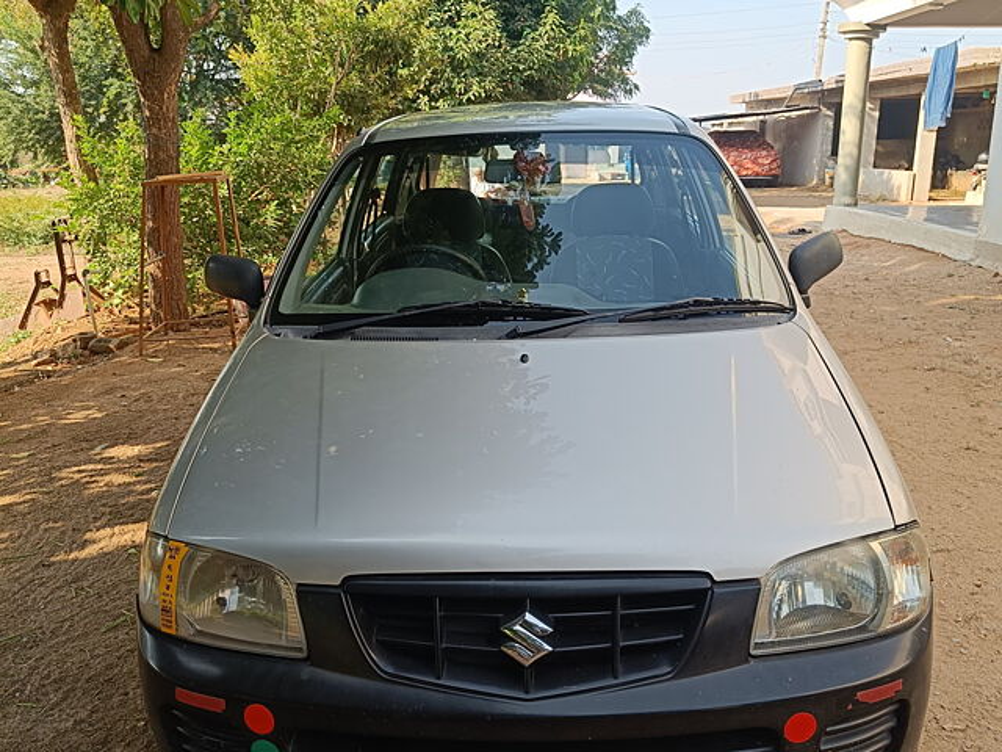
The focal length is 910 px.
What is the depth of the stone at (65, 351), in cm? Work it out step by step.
Opposite edges: (49, 356), (78, 346)
True span ≈ 25.7 cm
Span in the image = √((78 − 49)² + (356 − 346)²) = 31 px
Depth = focal length × true span / span in the image = 910 × 25.7 / 31 = 754.4 cm
